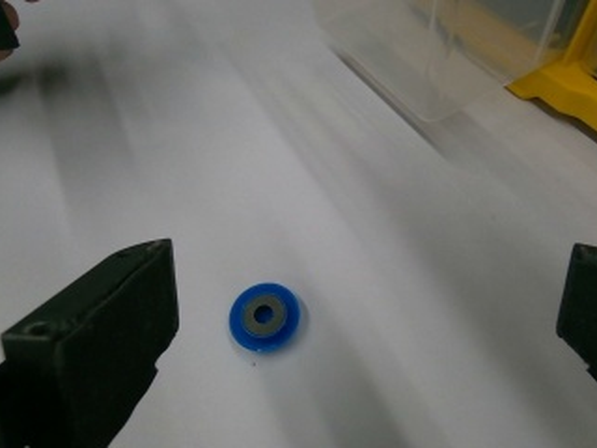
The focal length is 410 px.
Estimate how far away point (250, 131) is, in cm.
23.7
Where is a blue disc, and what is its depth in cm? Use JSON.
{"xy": [263, 312], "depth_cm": 17.0}
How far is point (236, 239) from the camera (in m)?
0.197
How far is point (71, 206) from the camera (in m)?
0.218
